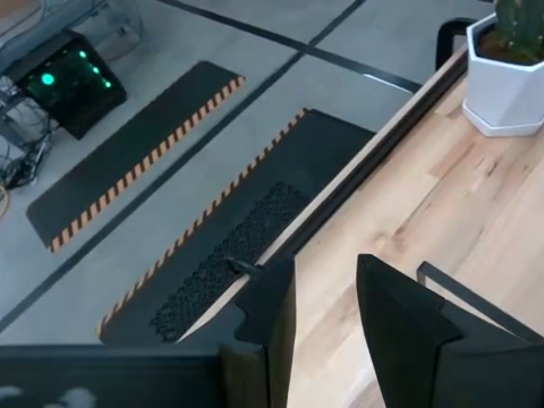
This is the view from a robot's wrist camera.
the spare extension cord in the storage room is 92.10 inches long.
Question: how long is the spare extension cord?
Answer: 92.10 inches

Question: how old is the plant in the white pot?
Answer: can't tell from the photo

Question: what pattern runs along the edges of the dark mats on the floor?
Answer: orange and black stripes

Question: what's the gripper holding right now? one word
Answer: nothing

Question: Quick one: depth of the spot at pixel column 147, row 193? In metres, please. Leave out the unit.
Answer: 2.08

Question: How far apart, point to point, are the white hexagonal pot near column 520, row 57 and the spot at pixel column 62, row 238? In metres, please. Leave out the unit.
Answer: 2.26

Question: For this image, determine the depth of the white hexagonal pot near column 520, row 57. In metres, please. Leave out the unit.
Answer: 0.47

Question: Please tell me the depth of the spot at pixel column 421, row 205 as seen from the camera. In metres, please. Leave out the unit.
Answer: 0.54

